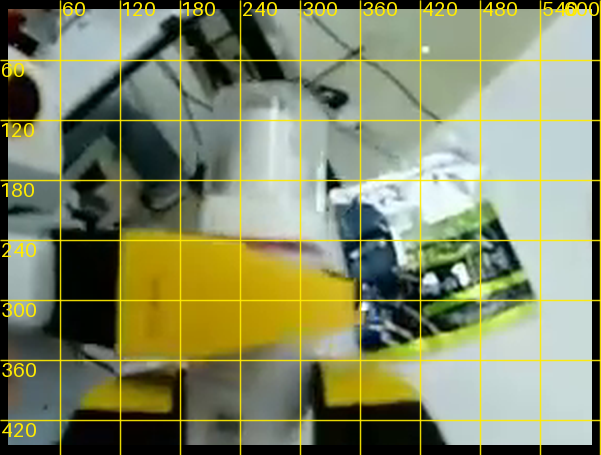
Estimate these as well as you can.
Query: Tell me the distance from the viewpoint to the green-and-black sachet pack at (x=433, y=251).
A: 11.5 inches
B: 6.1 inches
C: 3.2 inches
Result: A
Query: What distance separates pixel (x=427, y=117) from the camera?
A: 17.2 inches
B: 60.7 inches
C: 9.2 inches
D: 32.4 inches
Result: B
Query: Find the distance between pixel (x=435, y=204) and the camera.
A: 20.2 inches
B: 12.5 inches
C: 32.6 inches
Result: B
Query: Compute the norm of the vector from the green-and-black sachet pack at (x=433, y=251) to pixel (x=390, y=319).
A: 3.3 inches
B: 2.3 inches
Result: B
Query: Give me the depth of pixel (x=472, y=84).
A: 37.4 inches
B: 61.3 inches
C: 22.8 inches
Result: B
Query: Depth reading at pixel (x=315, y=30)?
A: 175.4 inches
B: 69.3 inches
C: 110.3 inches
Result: B
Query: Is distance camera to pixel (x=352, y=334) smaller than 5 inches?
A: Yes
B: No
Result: B
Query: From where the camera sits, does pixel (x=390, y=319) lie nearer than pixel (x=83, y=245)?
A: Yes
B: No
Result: B
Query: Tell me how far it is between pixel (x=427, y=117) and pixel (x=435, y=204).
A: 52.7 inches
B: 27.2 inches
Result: A
